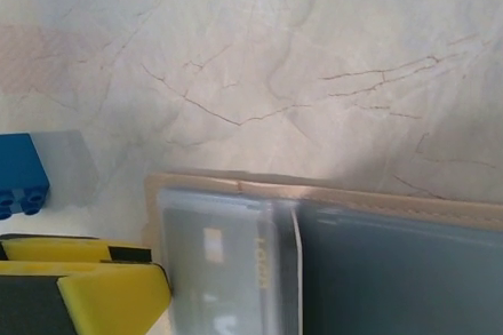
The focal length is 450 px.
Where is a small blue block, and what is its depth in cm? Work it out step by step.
Location: (6, 169)
Edges: (1, 133), (13, 211)
Size in the image = sqrt((13 - 1)^2 + (211 - 133)^2) = 79 px
Real size ≈ 4.7 cm
Depth = focal length * real size / size in the image = 450 * 4.7 / 79 = 26.8 cm
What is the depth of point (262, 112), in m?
0.132
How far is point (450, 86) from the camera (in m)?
0.093
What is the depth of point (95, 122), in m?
0.210
